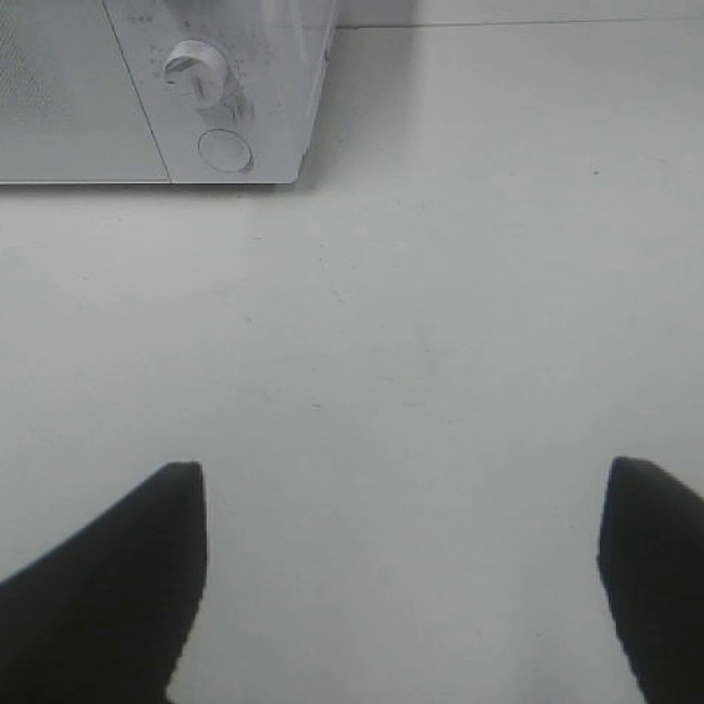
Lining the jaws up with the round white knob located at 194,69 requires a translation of 4.6 in left and 2.2 in up.
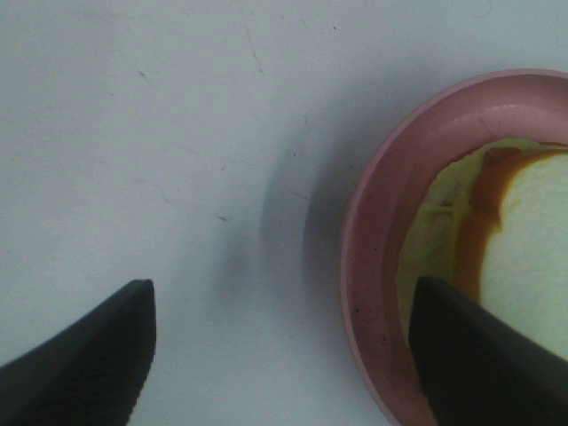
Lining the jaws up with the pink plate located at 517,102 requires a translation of 5.0 in right and 1.3 in up.
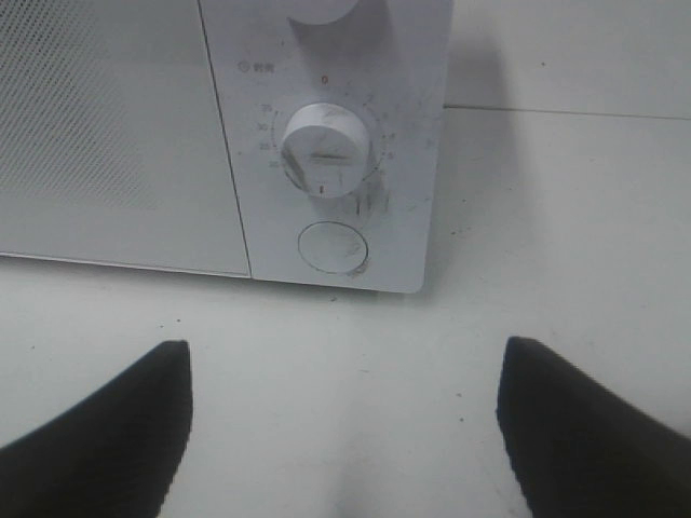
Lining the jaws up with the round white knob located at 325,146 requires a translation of 0.2 in left and 1.2 in up.
